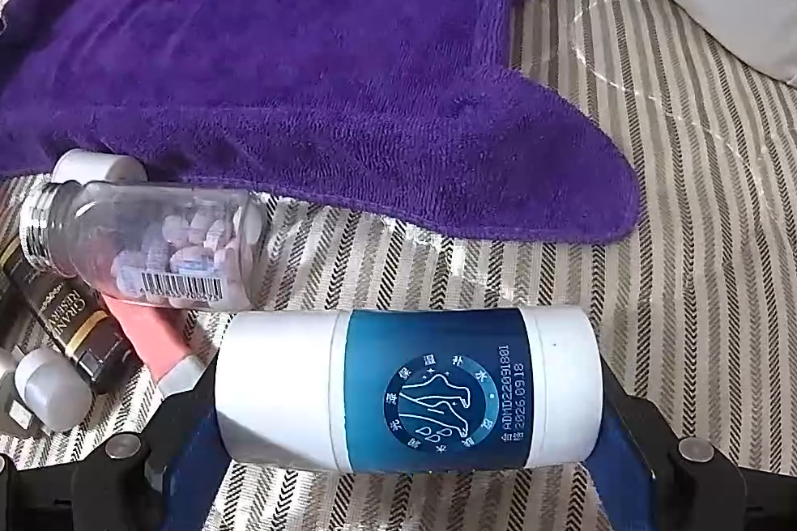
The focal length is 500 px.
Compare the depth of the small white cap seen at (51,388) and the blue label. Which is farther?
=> The small white cap
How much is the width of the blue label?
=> 1.3 in
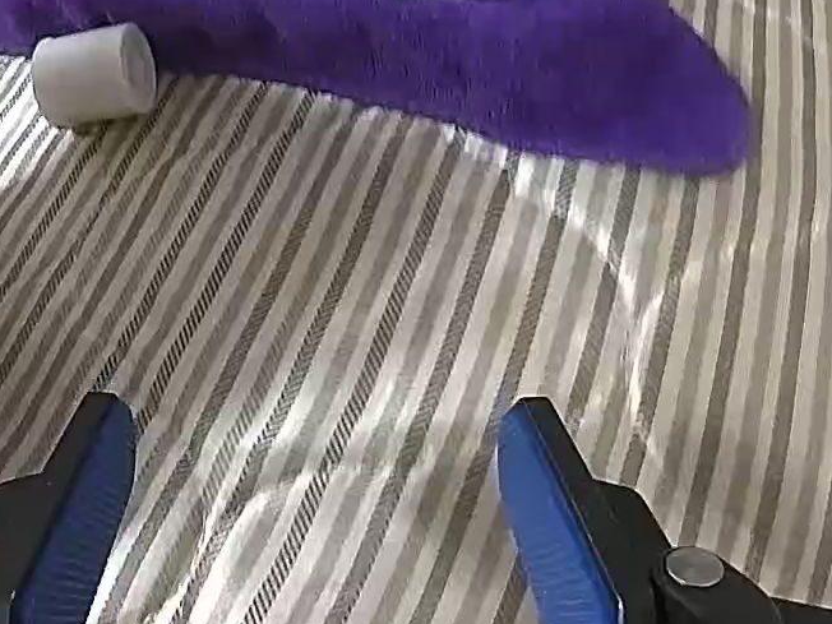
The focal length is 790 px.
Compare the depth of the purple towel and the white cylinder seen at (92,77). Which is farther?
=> The white cylinder
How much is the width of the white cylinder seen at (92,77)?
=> 1.5 in
